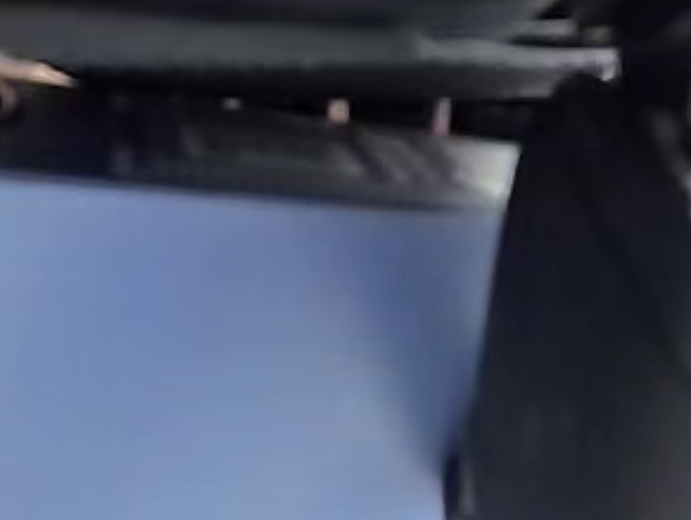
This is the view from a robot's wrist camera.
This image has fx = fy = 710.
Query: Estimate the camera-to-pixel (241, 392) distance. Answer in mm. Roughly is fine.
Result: Approximately 80 mm
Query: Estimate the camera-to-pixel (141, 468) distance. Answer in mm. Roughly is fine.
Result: Approximately 82 mm
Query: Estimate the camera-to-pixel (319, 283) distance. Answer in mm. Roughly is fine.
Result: Approximately 76 mm
